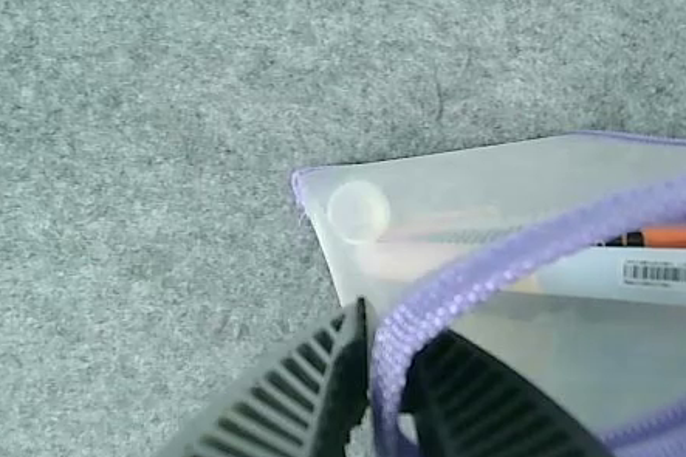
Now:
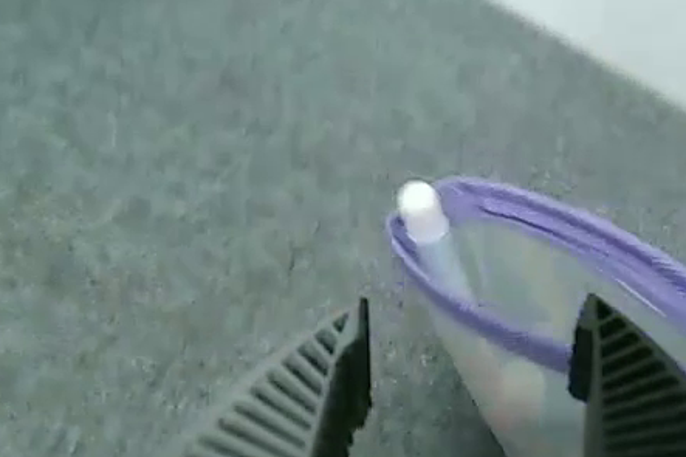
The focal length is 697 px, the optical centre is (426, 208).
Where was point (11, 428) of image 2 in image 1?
[178, 311]
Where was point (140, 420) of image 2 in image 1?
[299, 296]
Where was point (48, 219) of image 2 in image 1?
[172, 84]
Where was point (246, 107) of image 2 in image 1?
out of view
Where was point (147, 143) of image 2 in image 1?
out of view
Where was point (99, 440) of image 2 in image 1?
[263, 319]
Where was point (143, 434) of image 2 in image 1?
[304, 310]
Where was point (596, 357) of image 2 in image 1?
on the gripper
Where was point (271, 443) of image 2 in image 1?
on the gripper
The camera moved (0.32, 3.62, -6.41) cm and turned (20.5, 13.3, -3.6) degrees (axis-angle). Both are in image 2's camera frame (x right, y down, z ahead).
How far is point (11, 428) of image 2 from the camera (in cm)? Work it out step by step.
Match in image 1: (178, 311)
Lens distortion: small
Without the rotation = (178, 311) rotated by (-20.5, -13.3, 3.6) degrees = (-95, 602)
Disparity in y = 602 − 428 = 174 px
Pixels from centre = 602 − 208 = 394 px
Depth = (focal length × move down − pixels from centre × move ahead) / disparity = (697 × 3.62 − 394 × (-6.41)) / 174 = (2523.14 − (-2525.54)) / 174 = 5048.68 / 174 = 29.0 cm
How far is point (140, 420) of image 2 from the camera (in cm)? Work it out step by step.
Match in image 1: (299, 296)
Lens distortion: small
Without the rotation = (299, 296) rotated by (-20.5, -13.3, 3.6) degrees = (76, 578)
Disparity in y = 578 − 420 = 158 px
Pixels from centre = 578 − 208 = 370 px
Depth = (focal length × move down − pixels from centre × move ahead) / disparity = (697 × 3.62 − 370 × (-6.41)) / 158 = (2523.14 − (-2371.7)) / 158 = 4894.84 / 158 = 31.0 cm
